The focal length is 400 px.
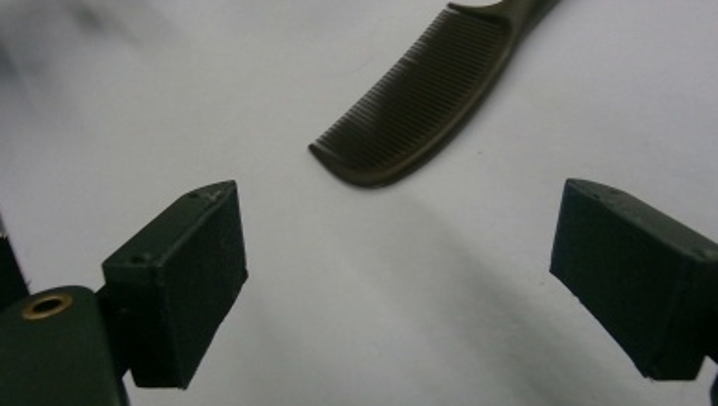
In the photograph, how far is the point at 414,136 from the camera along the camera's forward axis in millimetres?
178

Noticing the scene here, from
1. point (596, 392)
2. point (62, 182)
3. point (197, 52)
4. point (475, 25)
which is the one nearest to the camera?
point (596, 392)

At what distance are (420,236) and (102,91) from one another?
23.8cm

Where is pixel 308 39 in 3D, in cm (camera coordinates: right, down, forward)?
(-2.8, -9.3, 23.3)

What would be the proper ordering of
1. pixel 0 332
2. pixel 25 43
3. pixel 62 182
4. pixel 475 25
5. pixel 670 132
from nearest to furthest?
pixel 0 332 → pixel 670 132 → pixel 475 25 → pixel 62 182 → pixel 25 43

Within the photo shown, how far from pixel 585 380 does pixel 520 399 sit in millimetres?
20

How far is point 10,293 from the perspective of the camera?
24.1cm

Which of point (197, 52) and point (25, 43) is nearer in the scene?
point (197, 52)

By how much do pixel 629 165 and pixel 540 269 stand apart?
5.4cm

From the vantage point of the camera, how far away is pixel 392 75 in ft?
0.658

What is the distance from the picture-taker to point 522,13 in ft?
0.614

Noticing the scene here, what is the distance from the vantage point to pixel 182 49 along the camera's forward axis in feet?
0.871

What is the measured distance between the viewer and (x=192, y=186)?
0.204 metres

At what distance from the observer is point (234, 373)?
151 mm

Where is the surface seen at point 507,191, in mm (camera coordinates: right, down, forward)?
(58, -4, 155)

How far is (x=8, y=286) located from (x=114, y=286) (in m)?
0.248

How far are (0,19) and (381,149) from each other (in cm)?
39.8

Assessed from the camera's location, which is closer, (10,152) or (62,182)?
(62,182)

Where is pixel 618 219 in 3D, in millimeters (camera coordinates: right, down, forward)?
(52, 3, 79)

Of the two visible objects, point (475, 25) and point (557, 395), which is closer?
point (557, 395)

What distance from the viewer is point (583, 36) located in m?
0.181

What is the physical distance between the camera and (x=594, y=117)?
6.30 inches

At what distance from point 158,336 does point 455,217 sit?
11.4cm
